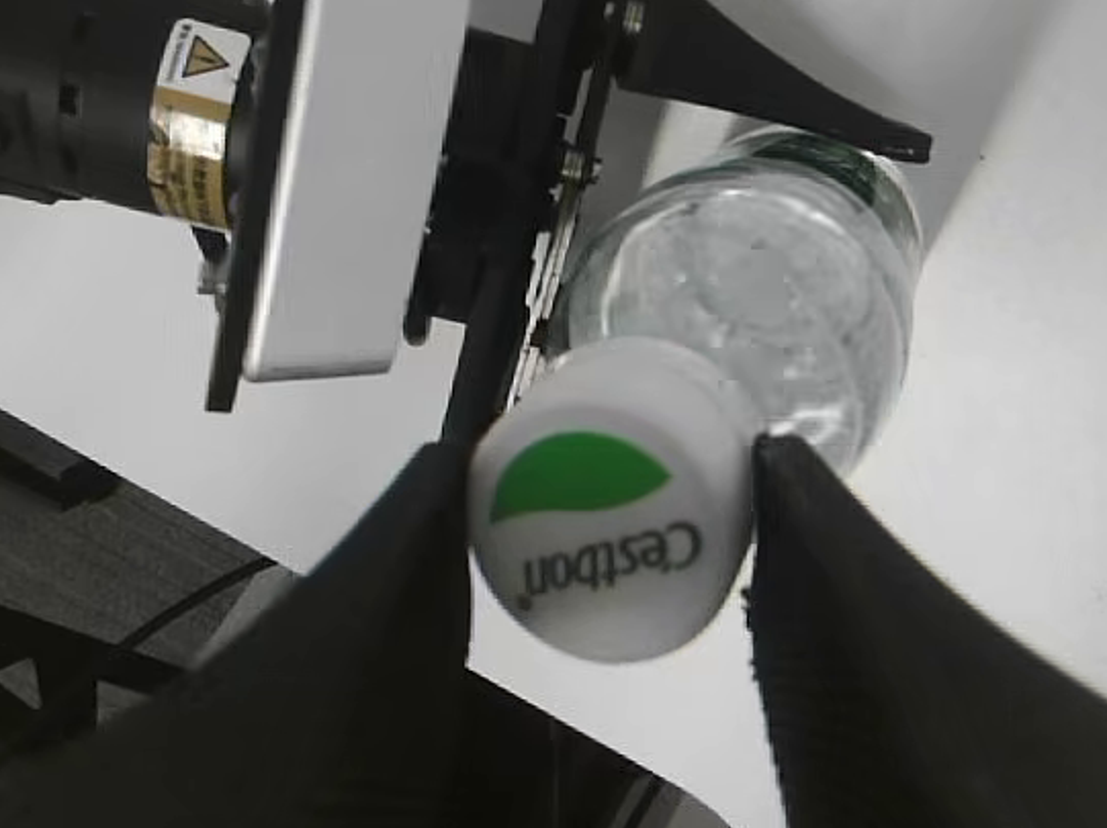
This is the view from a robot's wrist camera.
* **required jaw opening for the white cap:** 0.031 m
